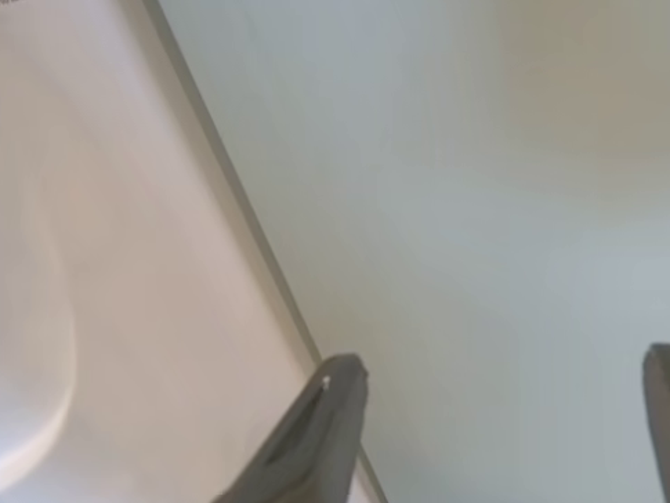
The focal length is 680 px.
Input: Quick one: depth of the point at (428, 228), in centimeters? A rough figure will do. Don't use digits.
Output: Twenty-six centimetres
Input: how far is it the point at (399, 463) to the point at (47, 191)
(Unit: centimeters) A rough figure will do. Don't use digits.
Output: Twenty centimetres
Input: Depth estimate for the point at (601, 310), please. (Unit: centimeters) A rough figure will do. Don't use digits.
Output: Twenty-six centimetres
